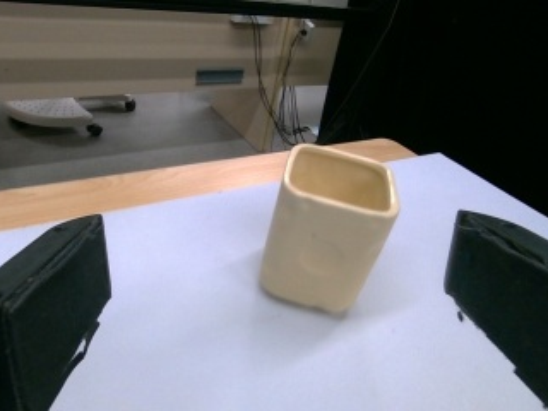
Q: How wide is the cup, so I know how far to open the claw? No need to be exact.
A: 8 cm
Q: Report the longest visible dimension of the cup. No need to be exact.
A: 13 cm
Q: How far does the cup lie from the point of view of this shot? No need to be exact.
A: 25 cm
